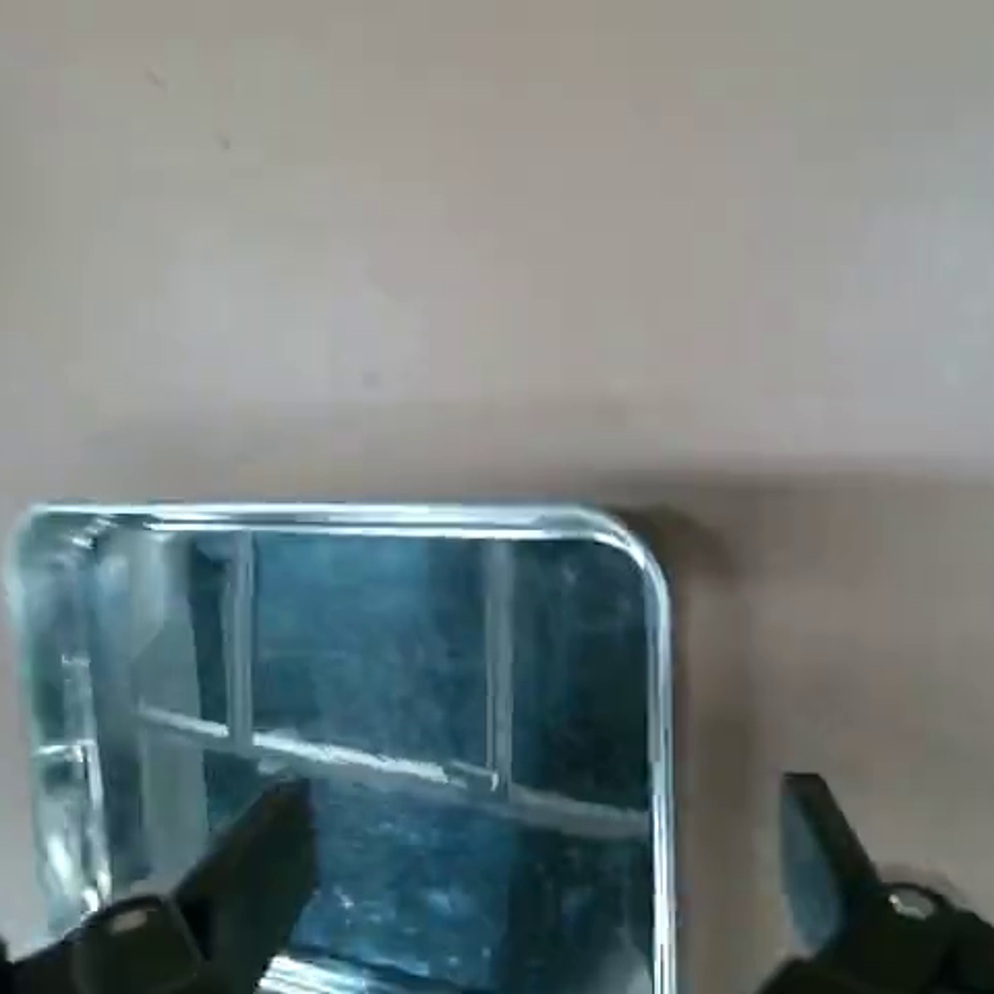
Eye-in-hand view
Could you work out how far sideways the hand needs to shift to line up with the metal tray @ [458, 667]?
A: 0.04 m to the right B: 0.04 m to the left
B
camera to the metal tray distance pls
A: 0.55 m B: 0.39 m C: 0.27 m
C
